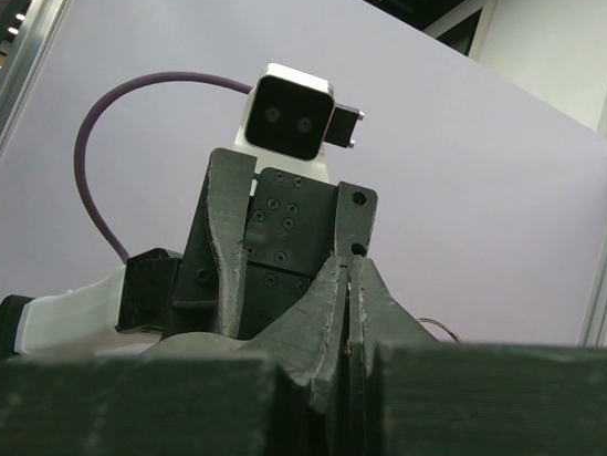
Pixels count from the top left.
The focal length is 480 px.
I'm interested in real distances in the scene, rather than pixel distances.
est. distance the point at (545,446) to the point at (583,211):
994mm
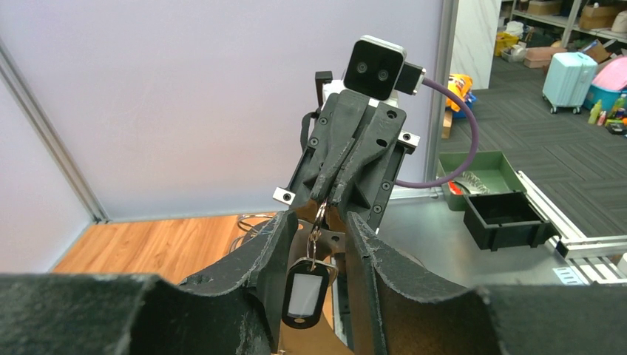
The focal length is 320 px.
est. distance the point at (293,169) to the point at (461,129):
2525mm
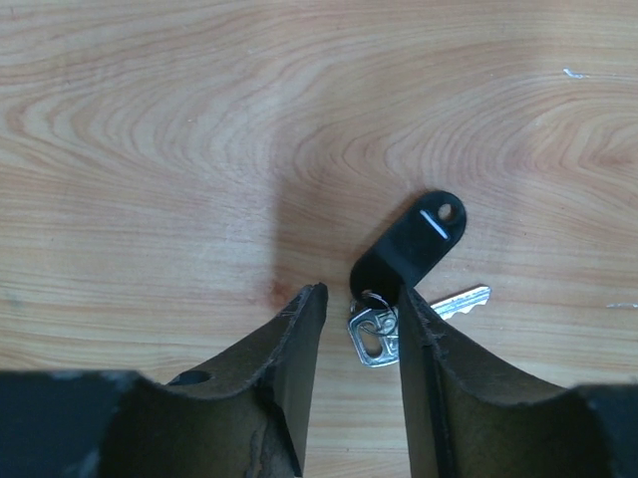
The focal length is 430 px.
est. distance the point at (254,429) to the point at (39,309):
124mm
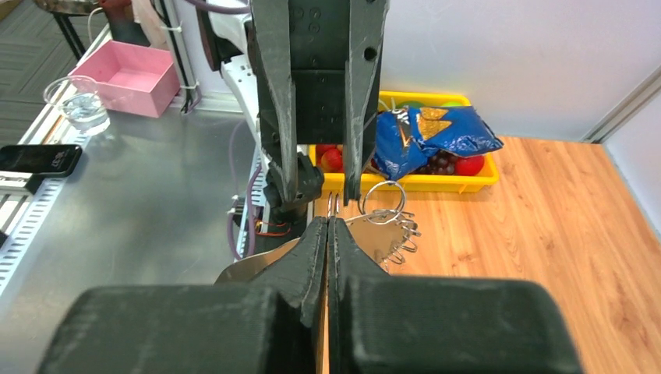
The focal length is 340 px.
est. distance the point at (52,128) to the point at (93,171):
160mm
